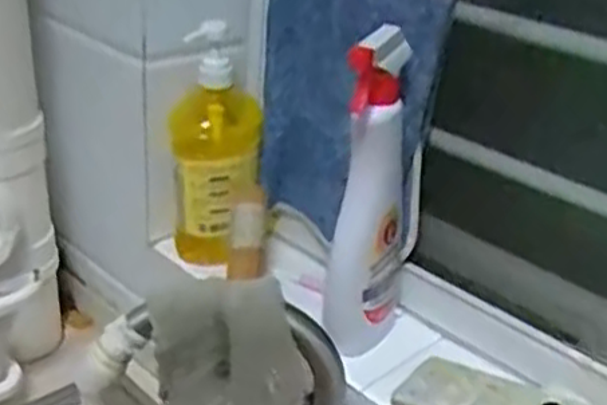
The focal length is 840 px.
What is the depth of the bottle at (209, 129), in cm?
91.0
